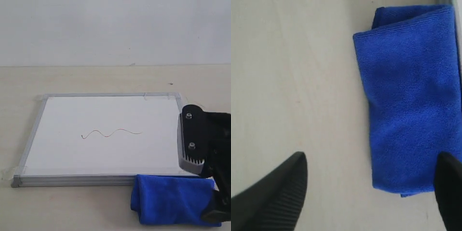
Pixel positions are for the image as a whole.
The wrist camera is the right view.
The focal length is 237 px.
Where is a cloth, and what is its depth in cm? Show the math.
Location: (414, 96)
Endpoints: (368, 104), (461, 94)
Apparent size = √((461 - 368)² + (104 - 94)²) = 94 px
Physical size ≈ 8.0 cm
Depth = focal length × physical size / apparent size = 237 × 8.0 / 94 = 20.2 cm
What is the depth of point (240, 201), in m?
0.072
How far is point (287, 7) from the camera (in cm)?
22.3
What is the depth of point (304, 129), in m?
0.231
